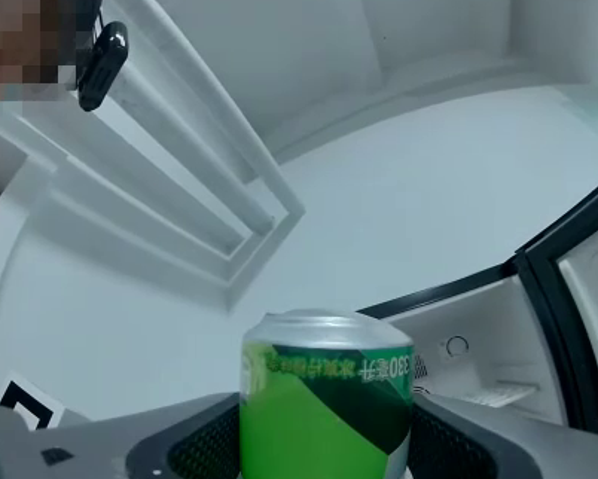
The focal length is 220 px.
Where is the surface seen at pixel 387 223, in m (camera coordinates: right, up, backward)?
(0.373, 0.075, -0.918)

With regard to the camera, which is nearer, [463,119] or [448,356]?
[448,356]

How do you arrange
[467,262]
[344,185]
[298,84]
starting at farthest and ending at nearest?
[298,84] → [344,185] → [467,262]

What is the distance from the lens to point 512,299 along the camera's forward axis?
22.2cm

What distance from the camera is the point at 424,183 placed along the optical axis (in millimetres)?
933

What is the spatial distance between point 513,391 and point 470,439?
0.341m

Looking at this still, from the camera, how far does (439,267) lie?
71.9 centimetres

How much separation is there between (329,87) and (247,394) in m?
2.044

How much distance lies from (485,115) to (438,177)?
62.0cm

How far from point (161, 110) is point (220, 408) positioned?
897 mm

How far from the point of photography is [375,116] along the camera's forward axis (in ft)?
4.567

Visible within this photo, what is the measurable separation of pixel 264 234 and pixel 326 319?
1.215 m

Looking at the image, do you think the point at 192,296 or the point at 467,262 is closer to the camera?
the point at 467,262

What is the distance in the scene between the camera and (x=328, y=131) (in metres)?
1.516

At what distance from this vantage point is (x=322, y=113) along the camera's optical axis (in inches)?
67.25

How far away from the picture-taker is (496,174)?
79.0 centimetres

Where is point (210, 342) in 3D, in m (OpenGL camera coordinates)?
(-0.440, -0.481, -0.982)

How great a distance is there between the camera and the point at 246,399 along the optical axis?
0.204ft

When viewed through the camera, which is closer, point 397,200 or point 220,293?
point 397,200

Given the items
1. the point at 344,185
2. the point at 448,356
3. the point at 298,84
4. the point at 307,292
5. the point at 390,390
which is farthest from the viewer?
the point at 298,84

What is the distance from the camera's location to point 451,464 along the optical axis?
35 millimetres

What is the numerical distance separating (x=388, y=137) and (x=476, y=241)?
2.596ft

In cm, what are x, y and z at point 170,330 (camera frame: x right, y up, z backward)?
(-54.8, -35.8, -83.1)
